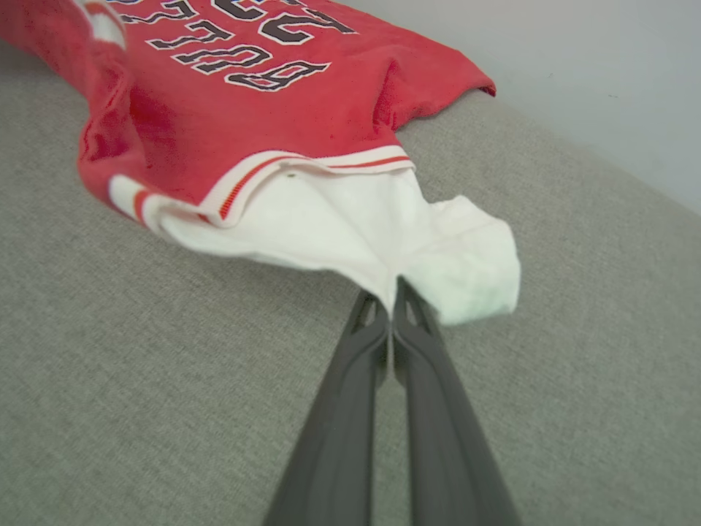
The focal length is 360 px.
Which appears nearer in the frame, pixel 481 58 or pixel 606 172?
pixel 606 172

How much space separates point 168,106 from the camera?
0.209m

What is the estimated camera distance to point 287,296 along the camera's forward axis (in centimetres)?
17.0

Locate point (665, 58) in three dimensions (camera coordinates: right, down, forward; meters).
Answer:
(0.310, -0.203, 0.309)

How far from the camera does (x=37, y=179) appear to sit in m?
0.184

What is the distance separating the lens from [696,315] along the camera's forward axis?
0.204 m

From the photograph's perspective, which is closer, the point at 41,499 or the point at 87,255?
the point at 41,499

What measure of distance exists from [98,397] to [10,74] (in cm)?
20.6

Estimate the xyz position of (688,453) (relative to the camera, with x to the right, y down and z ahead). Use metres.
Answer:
(0.174, 0.099, 0.161)

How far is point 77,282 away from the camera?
163 mm

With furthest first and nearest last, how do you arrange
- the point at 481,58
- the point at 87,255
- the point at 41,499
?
the point at 481,58
the point at 87,255
the point at 41,499

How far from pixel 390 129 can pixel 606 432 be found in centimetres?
20.8

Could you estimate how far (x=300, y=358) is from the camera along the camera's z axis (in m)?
0.158

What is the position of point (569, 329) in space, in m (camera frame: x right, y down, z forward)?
(0.119, 0.037, 0.183)

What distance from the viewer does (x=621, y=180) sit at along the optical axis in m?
0.267

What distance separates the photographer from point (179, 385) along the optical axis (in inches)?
5.88

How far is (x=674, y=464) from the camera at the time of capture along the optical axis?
0.516ft

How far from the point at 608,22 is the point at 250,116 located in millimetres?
363

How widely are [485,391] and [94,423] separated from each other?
0.162m

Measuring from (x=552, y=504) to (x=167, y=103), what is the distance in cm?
28.2

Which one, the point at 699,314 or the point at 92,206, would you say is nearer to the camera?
the point at 92,206

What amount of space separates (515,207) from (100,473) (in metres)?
0.245

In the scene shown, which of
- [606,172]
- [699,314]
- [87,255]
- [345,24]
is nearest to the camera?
[87,255]
